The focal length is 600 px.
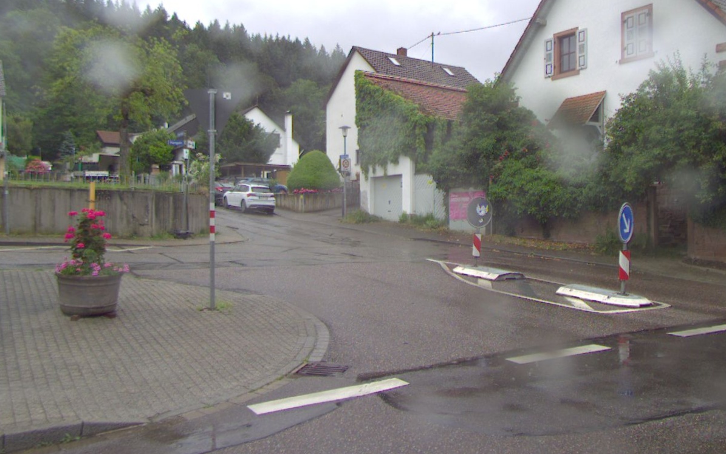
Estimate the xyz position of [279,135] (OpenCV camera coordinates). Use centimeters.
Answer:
(-842, -892, 6025)

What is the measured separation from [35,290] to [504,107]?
19.9m

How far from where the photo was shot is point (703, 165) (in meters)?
14.4

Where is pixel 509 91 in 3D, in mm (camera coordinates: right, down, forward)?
(5710, -5100, 23326)

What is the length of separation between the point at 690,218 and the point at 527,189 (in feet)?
16.9

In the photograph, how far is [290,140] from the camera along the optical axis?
61.0m

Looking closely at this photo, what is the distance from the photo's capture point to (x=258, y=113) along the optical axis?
58800 millimetres

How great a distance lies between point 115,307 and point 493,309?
8109 millimetres

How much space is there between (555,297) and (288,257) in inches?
236

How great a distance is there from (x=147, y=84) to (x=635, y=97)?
18.5 meters

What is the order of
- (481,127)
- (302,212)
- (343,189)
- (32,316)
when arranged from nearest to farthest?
(32,316) < (481,127) < (302,212) < (343,189)

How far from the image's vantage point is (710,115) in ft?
47.1

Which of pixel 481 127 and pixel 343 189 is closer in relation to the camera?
pixel 481 127

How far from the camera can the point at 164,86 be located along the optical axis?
24.8 m

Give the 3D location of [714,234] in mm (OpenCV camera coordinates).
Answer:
(9528, 180, 16322)

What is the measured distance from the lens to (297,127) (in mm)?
71481

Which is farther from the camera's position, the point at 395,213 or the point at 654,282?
the point at 395,213

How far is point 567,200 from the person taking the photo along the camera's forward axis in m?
19.4

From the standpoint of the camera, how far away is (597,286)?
10.6 m

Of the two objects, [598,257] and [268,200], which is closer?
[598,257]

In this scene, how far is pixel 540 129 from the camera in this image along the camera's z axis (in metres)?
21.8

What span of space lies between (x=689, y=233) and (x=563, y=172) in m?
4.11

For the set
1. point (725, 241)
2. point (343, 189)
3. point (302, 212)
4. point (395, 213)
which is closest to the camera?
point (725, 241)
